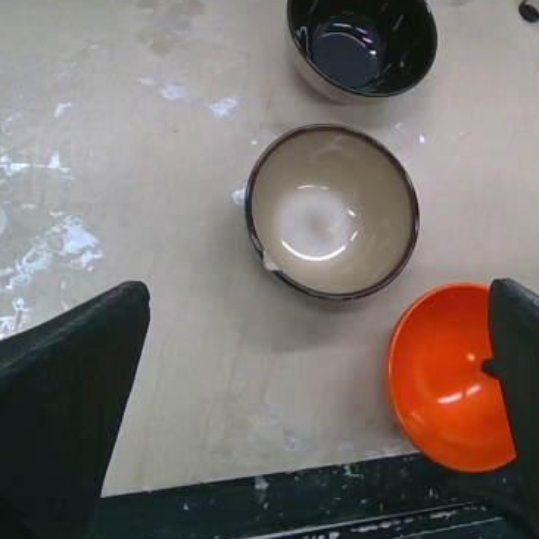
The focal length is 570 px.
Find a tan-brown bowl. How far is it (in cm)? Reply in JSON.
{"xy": [333, 209], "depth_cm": 40.5}
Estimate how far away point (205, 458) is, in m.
0.344
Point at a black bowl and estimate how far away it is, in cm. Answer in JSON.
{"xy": [363, 28], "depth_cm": 44.9}
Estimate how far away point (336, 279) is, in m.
0.378
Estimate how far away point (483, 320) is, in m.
0.390
